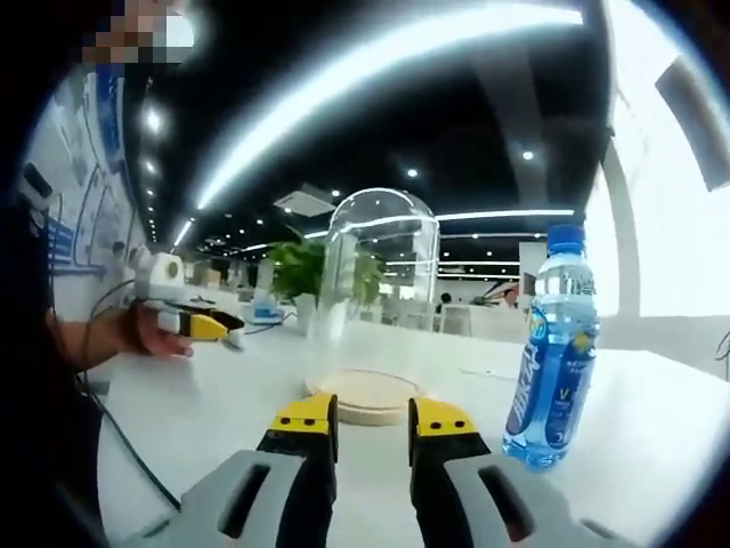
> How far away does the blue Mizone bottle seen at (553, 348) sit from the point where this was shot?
It's about 13.8 cm away.
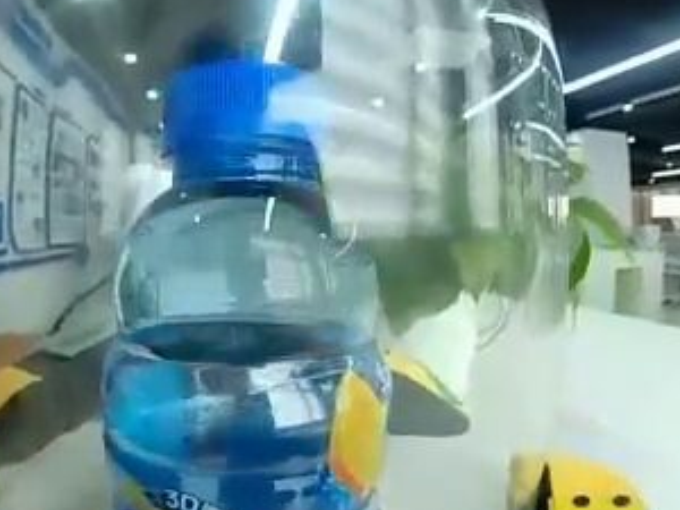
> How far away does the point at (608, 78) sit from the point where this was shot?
It's about 388.8 cm away.
